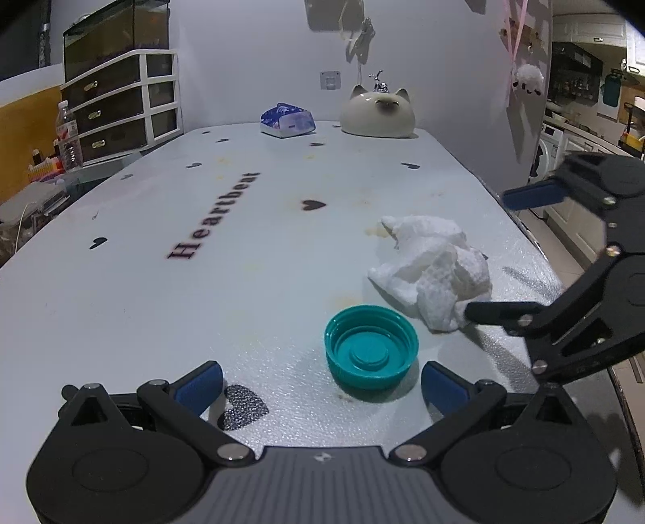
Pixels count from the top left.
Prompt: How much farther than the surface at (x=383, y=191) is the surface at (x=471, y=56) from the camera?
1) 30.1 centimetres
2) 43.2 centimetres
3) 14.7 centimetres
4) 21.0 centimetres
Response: 4) 21.0 centimetres

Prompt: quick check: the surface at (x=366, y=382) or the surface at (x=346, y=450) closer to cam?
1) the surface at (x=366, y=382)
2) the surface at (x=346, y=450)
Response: 2) the surface at (x=346, y=450)

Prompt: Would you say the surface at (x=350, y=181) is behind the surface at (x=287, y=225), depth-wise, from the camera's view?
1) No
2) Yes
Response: 2) Yes

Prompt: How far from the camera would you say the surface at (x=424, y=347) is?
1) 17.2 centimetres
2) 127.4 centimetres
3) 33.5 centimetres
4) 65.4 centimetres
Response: 1) 17.2 centimetres

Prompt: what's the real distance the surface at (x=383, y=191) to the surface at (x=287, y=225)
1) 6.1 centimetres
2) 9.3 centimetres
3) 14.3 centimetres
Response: 3) 14.3 centimetres

